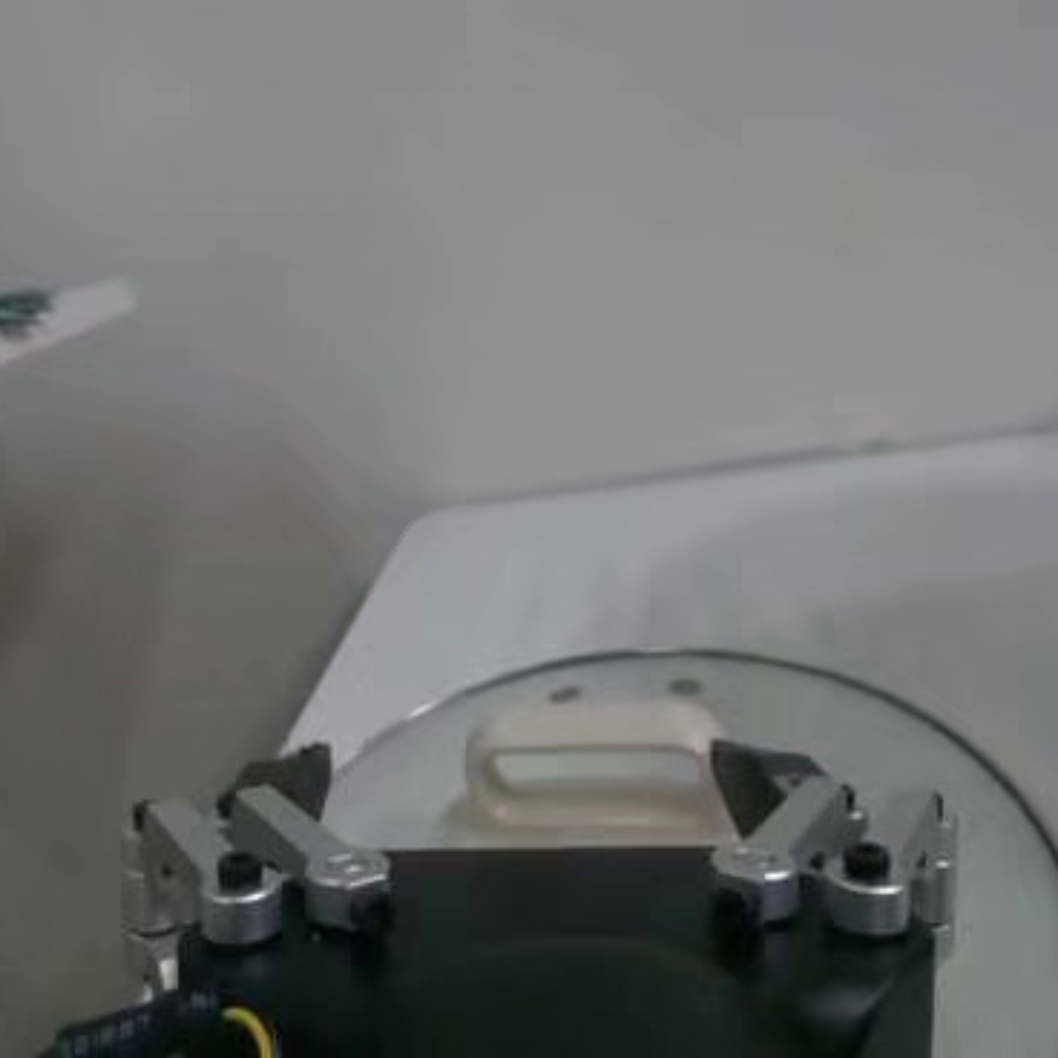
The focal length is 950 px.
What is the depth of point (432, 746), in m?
0.419
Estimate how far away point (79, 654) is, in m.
0.814
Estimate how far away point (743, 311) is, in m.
0.602
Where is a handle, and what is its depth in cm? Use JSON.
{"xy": [668, 725], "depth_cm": 29.8}
